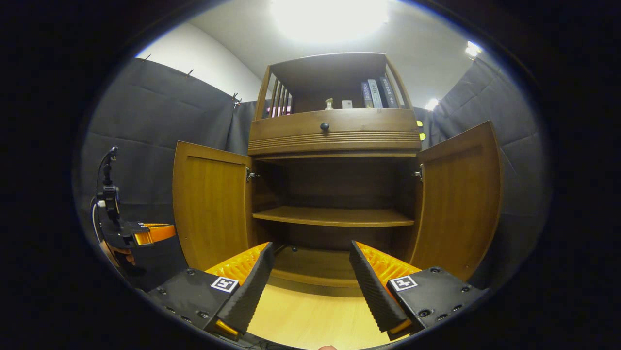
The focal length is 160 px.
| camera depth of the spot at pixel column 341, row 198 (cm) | 77.7 |
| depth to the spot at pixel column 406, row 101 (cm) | 39.1 |
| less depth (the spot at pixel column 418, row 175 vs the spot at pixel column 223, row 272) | spot at pixel column 223, row 272 |
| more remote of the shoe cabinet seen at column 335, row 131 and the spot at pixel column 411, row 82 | spot at pixel column 411, row 82 |
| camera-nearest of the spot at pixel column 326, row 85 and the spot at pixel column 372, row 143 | spot at pixel column 372, row 143 |
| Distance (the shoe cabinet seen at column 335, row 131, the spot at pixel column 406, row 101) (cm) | 28.6 |
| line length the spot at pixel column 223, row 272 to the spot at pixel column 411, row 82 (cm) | 207.1 |
